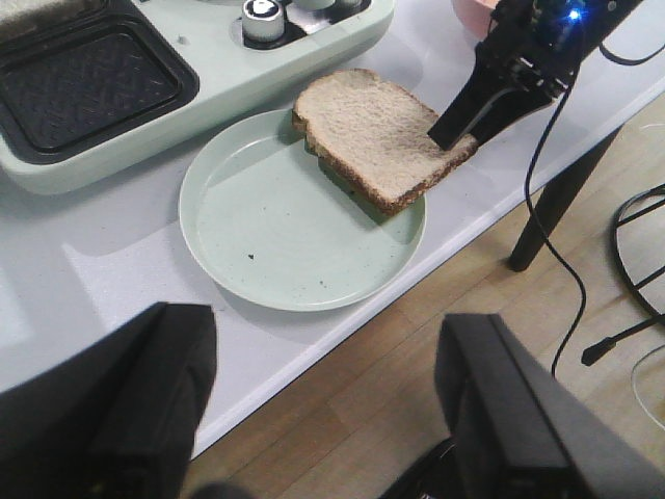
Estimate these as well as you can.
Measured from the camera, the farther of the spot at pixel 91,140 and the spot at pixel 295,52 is the spot at pixel 295,52.
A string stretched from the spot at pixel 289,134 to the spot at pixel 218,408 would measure 9.0 inches.
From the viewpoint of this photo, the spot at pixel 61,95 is 14.9 inches away.
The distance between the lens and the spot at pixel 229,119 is 16.6 inches.
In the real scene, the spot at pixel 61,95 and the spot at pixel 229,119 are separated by 4.8 inches, point to point.
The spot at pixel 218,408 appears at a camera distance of 12.8 inches.
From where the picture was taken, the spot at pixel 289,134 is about 17.4 inches away.
